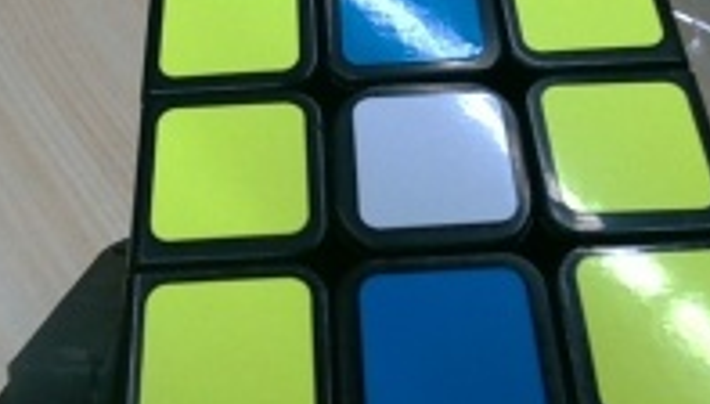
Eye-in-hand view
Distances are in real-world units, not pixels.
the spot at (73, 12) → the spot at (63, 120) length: 38 mm
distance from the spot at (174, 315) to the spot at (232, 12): 35 mm
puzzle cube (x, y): (427, 200)
